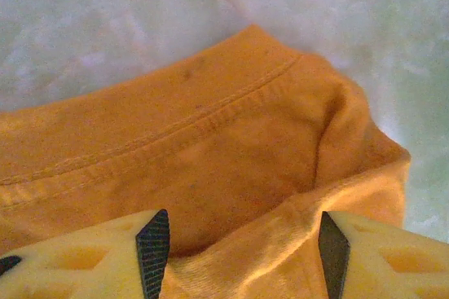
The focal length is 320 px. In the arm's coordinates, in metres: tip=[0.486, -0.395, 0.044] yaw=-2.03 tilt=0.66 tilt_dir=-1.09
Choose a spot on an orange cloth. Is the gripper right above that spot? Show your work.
Orange cloth: at (223, 147)
Where the gripper would land: (220, 191)
Gap right in the image ≈ 0.001 m
Gap up in the image ≈ 0.015 m
Image right, in the arm's axes = (cos(yaw), sin(yaw)) = (cos(-2.03), sin(-2.03)) = (-0.443, -0.896)
Image up, in the arm's axes = (-sin(yaw), cos(yaw)) = (0.896, -0.443)
Move = gap right · image right + gap up · image up = 0.001 · (-0.443, -0.896) + 0.015 · (0.896, -0.443) = (0.013, -0.008) m
New position = tip + move = (0.486, -0.395) + (0.013, -0.008) = (0.499, -0.403) m
Distance to move = √(0.013² + (-0.008)²) = 0.015 m
Lined up (within 0.02 m)? 0.015 < 0.02, so yes
